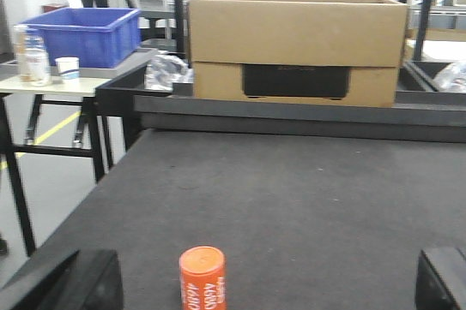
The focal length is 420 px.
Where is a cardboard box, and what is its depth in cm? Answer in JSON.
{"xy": [319, 50], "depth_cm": 92.3}
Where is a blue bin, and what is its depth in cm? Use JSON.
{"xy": [99, 35], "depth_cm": 152.4}
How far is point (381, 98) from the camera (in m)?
0.981
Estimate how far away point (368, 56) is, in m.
0.930
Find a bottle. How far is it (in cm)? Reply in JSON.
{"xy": [35, 50], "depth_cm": 139.4}
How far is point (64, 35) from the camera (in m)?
1.521
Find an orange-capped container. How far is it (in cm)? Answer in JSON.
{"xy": [201, 262], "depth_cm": 44.8}
